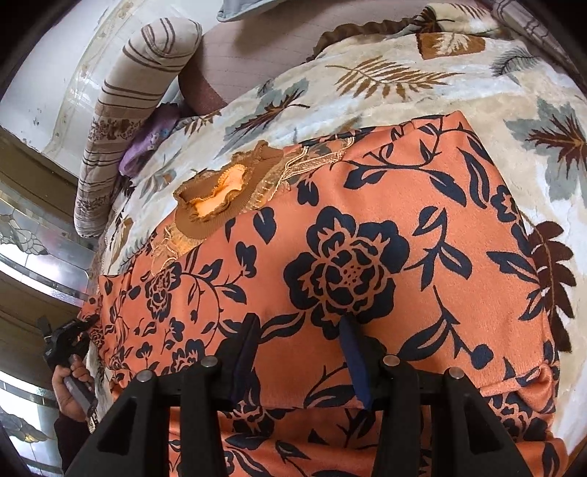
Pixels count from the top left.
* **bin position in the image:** Not visible.
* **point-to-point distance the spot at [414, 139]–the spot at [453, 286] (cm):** 10.6
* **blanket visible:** Yep.
